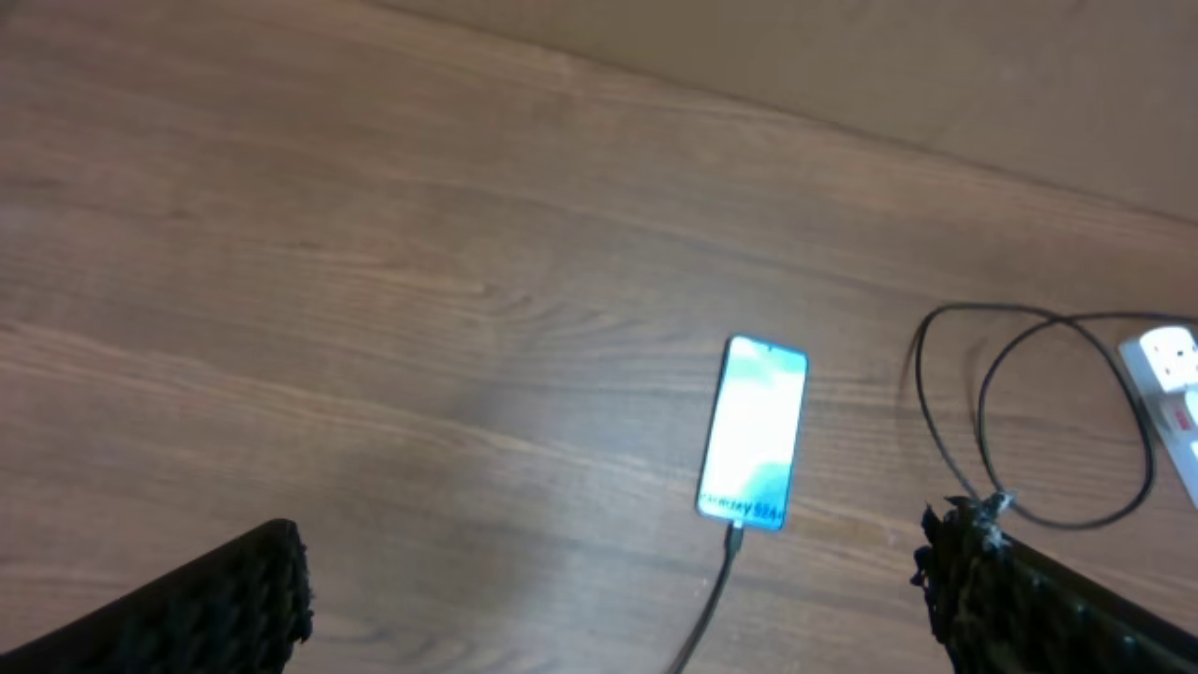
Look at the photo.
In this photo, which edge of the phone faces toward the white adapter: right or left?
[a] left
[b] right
b
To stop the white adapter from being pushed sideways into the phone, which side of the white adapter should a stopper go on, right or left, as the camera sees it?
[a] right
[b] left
b
